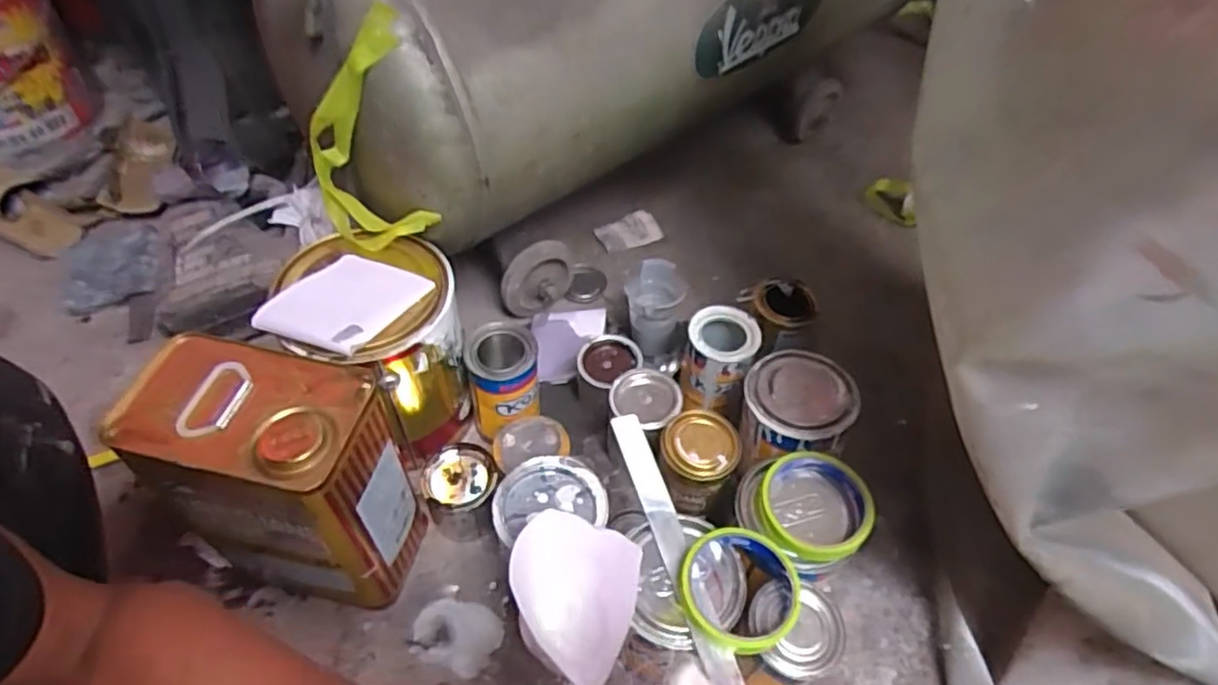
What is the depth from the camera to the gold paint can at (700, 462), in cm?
63.6
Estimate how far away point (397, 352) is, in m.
0.617
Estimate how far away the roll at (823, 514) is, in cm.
56.7
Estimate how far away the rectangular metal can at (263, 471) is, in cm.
57.6
